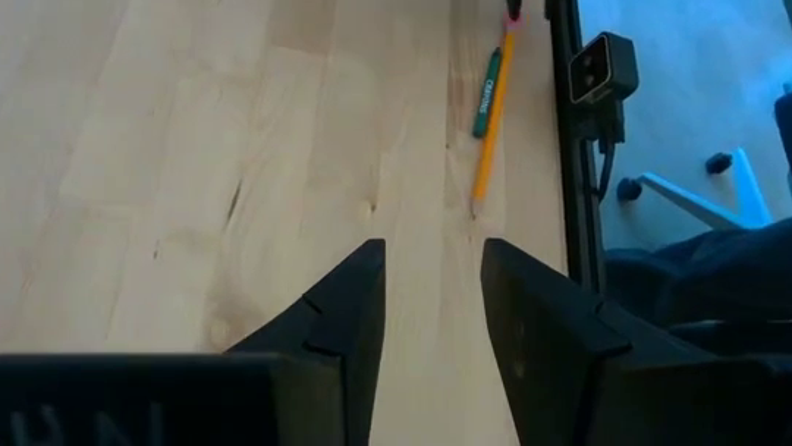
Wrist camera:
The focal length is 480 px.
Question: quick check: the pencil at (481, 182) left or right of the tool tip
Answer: right

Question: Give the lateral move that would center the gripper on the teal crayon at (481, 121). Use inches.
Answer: 2 to the right

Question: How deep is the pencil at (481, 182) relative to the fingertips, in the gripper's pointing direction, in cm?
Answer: 23

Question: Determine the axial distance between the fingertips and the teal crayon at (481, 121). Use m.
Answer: 0.26

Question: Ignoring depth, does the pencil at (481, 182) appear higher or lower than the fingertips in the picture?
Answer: higher

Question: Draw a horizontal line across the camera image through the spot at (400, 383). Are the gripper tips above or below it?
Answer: above

